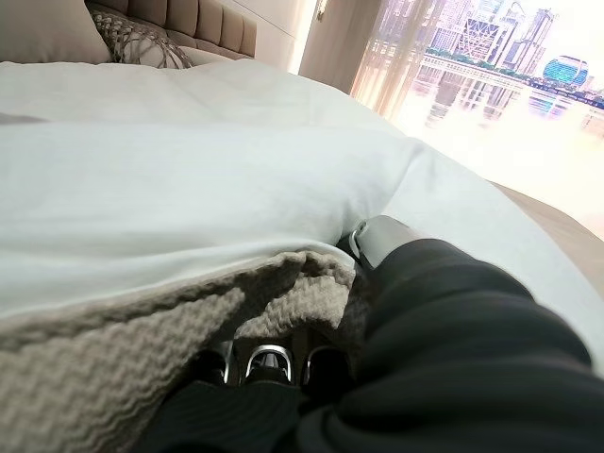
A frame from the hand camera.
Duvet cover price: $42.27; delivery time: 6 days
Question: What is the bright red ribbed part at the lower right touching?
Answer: The ribbed part is black, not red, and its pale tip is touching the bedding.

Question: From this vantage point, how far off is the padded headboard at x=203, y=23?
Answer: 1.55m

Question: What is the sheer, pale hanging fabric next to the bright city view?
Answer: A curtain

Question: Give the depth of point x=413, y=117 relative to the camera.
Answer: 2.56m

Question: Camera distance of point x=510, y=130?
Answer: 2.30m

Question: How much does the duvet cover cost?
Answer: $42.27

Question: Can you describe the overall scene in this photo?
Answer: The view looks across a bed with white bedding and a textured grey-beige cover, with a black ribbed robot arm or sleeve reaching in from the lower right. Pillows and an upholstered headboard are at the upper left. At the upper right, a bright city skyline is seen across water beside a sheer curtain.

